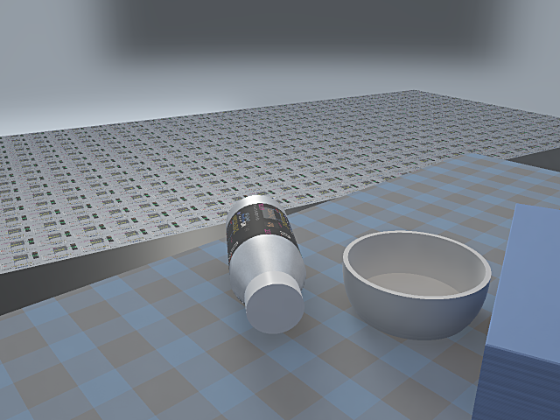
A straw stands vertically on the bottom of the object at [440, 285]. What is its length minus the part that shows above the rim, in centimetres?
2.7

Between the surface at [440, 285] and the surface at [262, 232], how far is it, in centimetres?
11.8

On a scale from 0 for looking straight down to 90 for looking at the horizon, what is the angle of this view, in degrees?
68

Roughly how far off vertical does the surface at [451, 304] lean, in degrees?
1

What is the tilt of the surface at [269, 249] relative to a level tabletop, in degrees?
23

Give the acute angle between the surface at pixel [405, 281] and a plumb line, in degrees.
90

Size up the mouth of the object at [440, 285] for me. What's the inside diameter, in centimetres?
7.6

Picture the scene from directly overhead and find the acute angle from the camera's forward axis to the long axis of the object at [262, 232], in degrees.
7

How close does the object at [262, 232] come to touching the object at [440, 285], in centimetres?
2.1

